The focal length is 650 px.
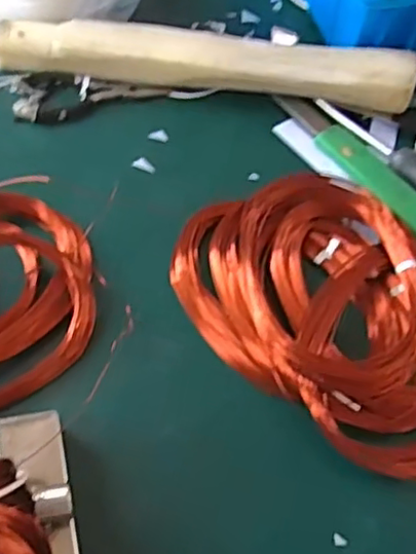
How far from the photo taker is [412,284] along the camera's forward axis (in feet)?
1.467

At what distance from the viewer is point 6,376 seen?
399mm

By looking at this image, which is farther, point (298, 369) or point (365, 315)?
point (365, 315)

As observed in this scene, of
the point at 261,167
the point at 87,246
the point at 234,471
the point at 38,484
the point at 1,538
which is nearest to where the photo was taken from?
the point at 1,538

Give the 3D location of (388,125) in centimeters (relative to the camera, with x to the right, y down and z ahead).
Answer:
(14.0, -11.9, 55.0)

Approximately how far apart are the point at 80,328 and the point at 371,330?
191 millimetres

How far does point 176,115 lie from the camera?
1.773ft

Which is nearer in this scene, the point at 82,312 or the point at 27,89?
the point at 82,312

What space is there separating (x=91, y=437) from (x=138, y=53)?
31.2cm

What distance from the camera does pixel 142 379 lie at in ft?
1.352

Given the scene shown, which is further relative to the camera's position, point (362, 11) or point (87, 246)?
point (362, 11)

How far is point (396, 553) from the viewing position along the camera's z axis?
380 mm

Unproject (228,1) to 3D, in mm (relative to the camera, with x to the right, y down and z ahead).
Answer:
(16, -255, 621)

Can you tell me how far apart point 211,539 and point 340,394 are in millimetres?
116

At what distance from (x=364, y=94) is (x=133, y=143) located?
0.180 metres

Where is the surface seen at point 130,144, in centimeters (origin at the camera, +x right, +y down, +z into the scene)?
(-6.3, -10.6, 52.0)

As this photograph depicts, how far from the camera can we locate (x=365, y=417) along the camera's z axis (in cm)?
40.6

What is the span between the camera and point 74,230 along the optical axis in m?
0.450

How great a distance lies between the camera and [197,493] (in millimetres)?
386

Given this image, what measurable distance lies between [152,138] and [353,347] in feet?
0.744

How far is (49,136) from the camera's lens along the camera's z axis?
0.520m

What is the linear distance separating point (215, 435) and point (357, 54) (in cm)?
32.6

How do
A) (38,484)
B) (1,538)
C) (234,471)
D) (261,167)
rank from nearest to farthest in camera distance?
(1,538) < (38,484) < (234,471) < (261,167)
